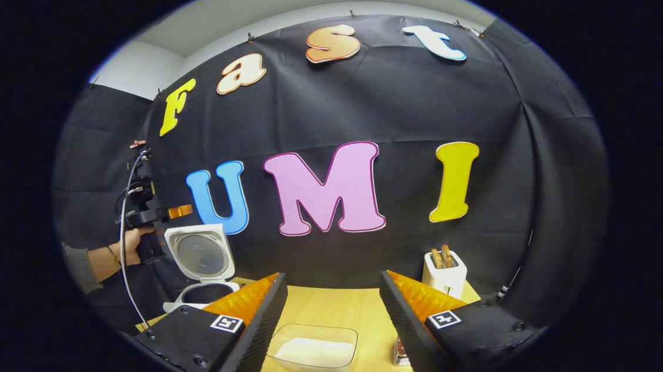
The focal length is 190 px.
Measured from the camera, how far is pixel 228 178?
0.606 meters

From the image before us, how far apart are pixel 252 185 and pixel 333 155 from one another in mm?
299

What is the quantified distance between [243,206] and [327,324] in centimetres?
55.6

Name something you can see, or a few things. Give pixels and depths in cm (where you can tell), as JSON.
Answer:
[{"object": "wooden table", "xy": [336, 308], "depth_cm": 56.2}, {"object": "wire chopstick holder", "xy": [399, 353]}, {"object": "cooker", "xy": [200, 261], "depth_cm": 49.0}, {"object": "white toaster", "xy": [445, 273], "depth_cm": 44.1}]

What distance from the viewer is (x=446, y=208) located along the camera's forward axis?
21.26 inches

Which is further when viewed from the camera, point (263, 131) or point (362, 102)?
point (263, 131)

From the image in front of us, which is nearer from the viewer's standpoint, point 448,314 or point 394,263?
point 448,314

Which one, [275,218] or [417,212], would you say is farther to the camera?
[275,218]

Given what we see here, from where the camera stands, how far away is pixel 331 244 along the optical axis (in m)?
0.620

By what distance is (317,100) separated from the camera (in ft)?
1.756

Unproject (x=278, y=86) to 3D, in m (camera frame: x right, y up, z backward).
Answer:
(-0.178, 0.394, -0.549)

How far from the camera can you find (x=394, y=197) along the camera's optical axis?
549 mm

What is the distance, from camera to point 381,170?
0.535 metres

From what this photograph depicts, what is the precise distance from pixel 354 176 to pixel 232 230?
0.518 m

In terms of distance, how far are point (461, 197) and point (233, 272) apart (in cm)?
82.9

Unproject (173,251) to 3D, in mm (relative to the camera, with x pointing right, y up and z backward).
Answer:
(-560, -253, -451)

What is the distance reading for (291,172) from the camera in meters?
0.564

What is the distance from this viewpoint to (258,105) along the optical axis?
56.7 cm
